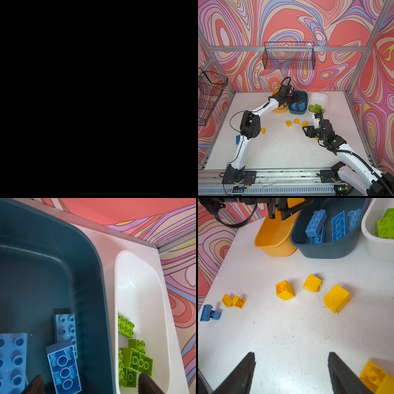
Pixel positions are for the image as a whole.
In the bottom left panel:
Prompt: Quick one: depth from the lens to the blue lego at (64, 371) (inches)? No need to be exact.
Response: 7 inches.

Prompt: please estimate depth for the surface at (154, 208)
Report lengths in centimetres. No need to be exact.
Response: 36 centimetres.

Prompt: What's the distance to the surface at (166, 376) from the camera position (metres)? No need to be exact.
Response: 0.28 metres.

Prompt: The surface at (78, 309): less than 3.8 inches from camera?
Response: No.

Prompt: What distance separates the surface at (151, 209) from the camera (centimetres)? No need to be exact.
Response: 36 centimetres.

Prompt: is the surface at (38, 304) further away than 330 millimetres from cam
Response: No.

